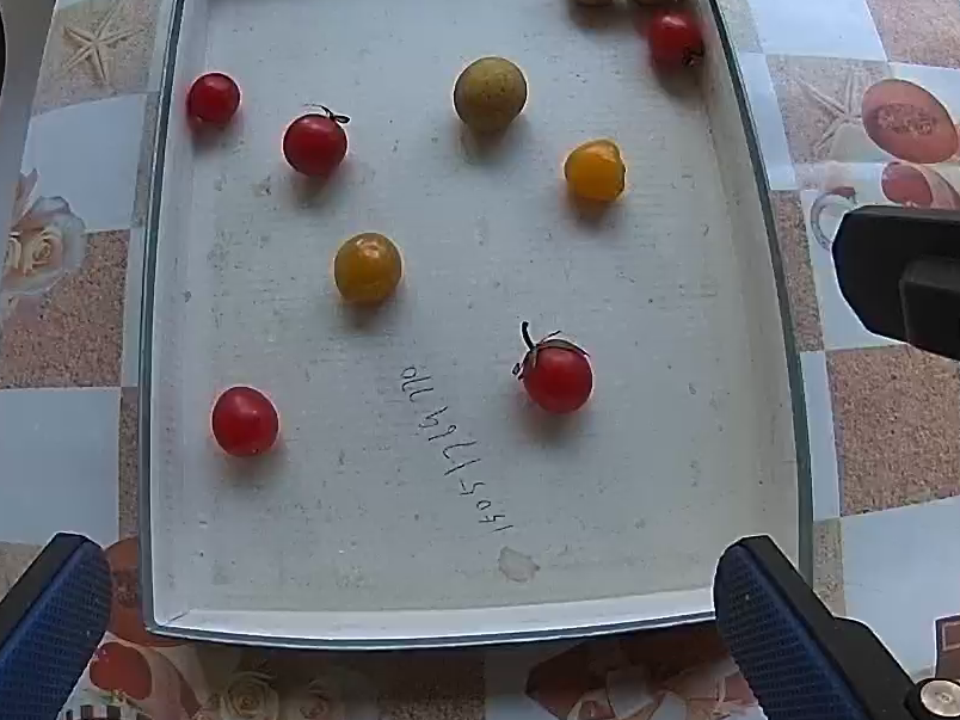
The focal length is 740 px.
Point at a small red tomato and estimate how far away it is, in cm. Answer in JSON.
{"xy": [554, 371], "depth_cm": 22.9}
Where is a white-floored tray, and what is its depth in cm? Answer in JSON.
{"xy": [414, 506], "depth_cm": 24.1}
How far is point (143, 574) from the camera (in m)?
0.214
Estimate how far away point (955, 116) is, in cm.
25.8
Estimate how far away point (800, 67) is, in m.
0.270
